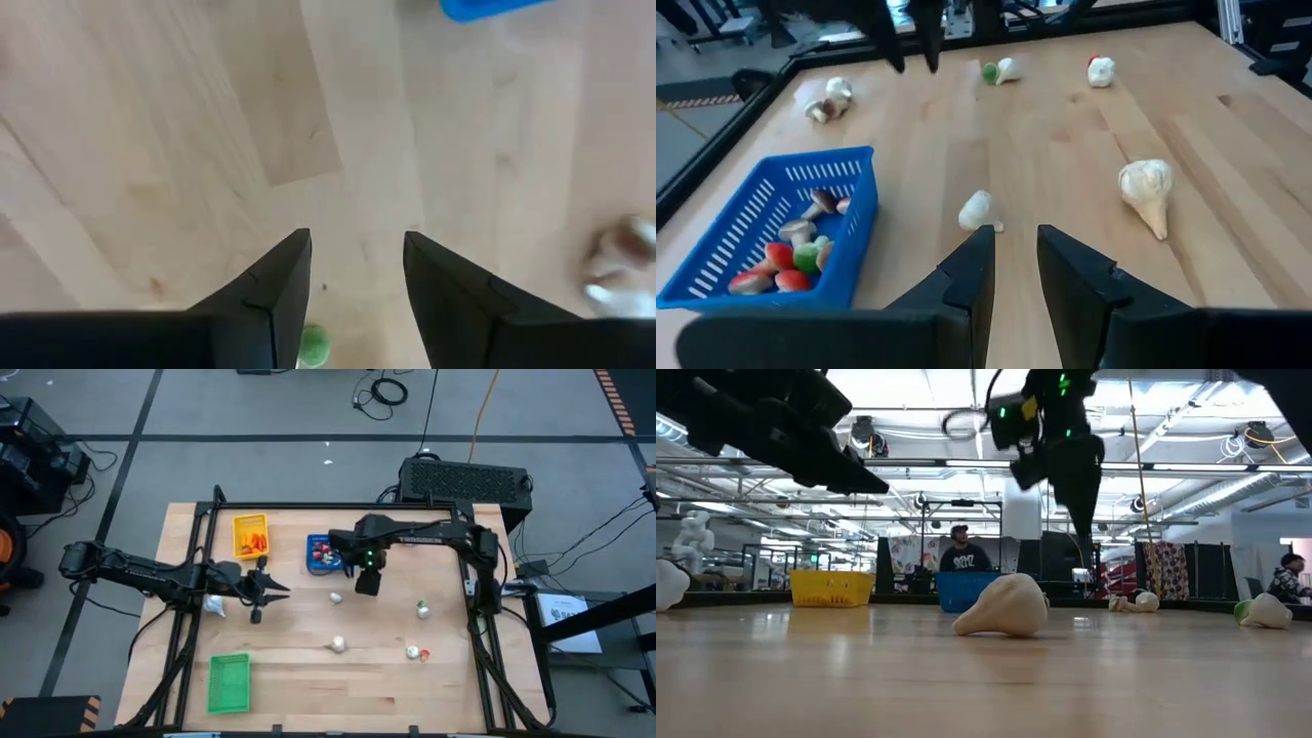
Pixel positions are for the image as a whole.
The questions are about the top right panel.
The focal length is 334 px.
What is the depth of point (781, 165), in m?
0.32
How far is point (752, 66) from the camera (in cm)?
294.8
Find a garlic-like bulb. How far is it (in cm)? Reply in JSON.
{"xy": [1144, 191], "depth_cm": 26.5}
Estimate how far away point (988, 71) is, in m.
0.48
